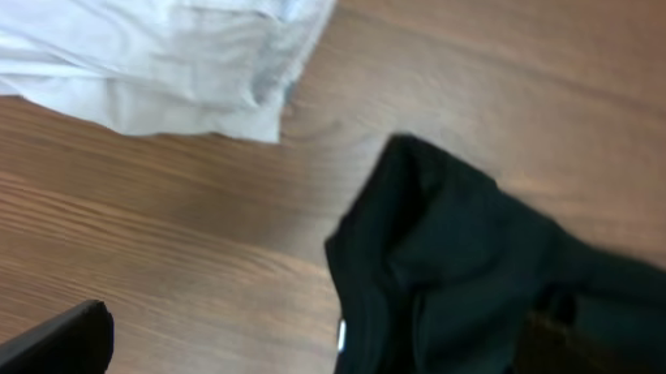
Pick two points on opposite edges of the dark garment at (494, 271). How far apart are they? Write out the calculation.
Actual size ≈ 30.0 cm
Opposite edges: (331, 272), (662, 271)
Apparent size = √((662 − 331)² + (272 − 271)²) = 331 px
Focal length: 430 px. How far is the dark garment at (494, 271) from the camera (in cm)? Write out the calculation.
Depth = focal length × actual size ÷ apparent size = 430 × 30.0 ÷ 331 = 39.0 cm
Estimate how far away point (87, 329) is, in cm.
8.6
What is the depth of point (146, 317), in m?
0.360
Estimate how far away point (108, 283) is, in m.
0.356
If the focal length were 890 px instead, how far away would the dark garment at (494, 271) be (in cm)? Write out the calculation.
Depth = focal length × actual size ÷ apparent size = 890 × 30.0 ÷ 331 = 80.7 cm
